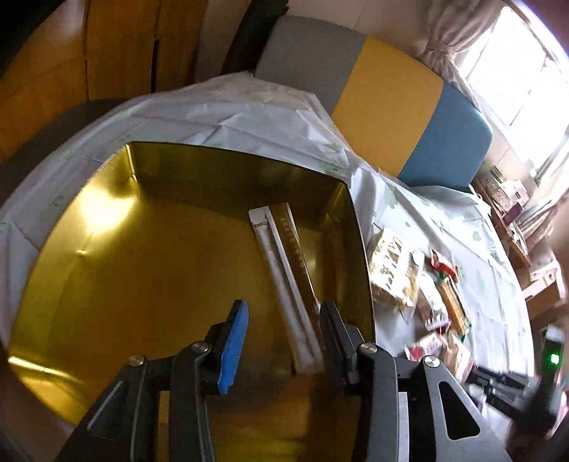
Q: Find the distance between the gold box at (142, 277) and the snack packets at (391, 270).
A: 0.254 meters
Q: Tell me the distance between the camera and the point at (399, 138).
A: 0.731 meters
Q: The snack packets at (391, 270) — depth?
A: 0.222 meters
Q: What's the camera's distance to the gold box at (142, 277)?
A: 0.168 meters
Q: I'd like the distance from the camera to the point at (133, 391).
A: 0.046 meters
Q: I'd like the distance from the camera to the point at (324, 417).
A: 0.138 meters
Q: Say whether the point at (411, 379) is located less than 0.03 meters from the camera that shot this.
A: no
